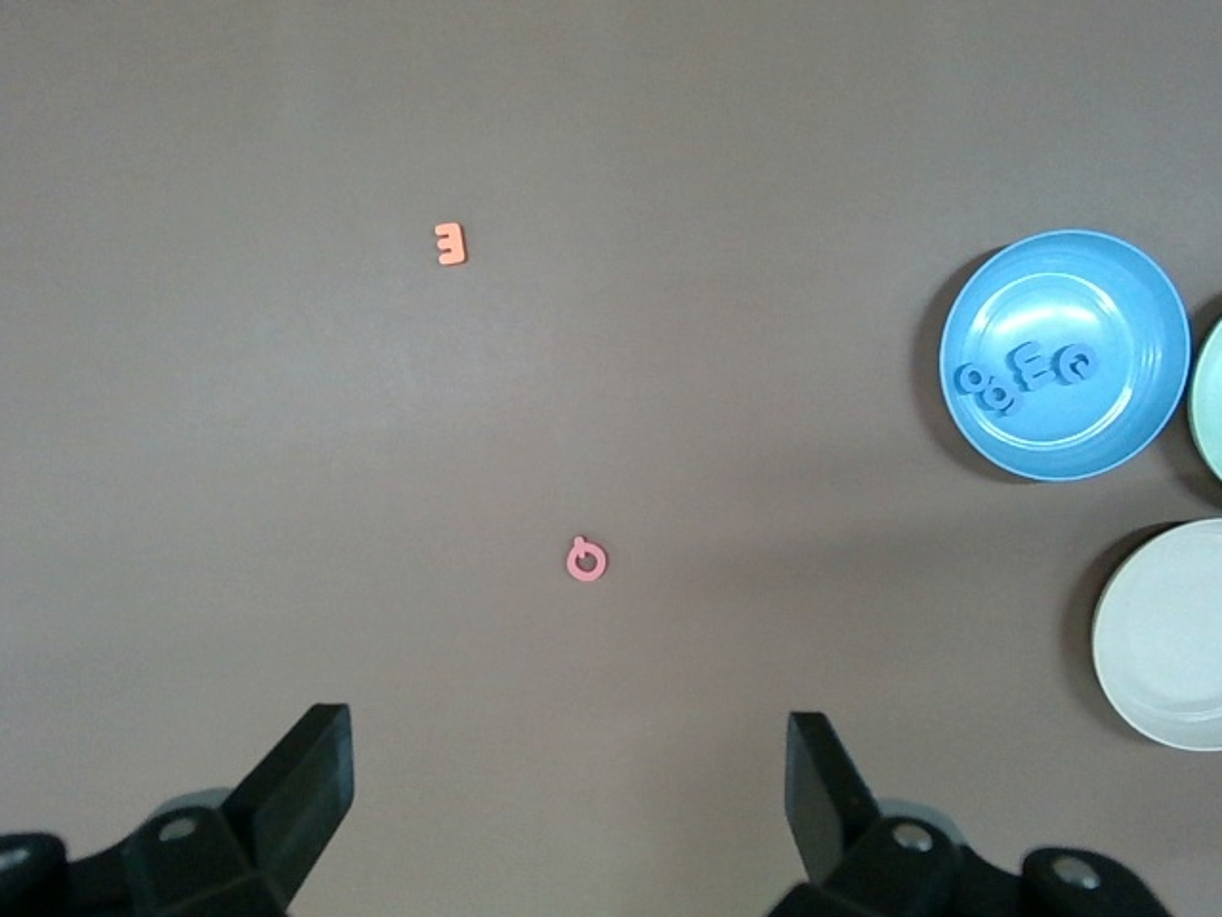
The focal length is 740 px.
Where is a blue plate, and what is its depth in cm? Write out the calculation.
Pixel: (1066, 342)
Endpoints: (974, 445), (1155, 264)
Size in the image = sqrt((1155 - 974)**2 + (445 - 264)**2) = 256 px
Real size ~ 19.5 cm
Depth = focal length * real size / size in the image = 740 * 19.5 / 256 = 56.4 cm
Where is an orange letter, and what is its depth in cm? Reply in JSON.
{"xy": [451, 243], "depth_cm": 60.0}
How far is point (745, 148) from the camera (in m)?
0.594
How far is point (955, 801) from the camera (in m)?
0.645
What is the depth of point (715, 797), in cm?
64.6
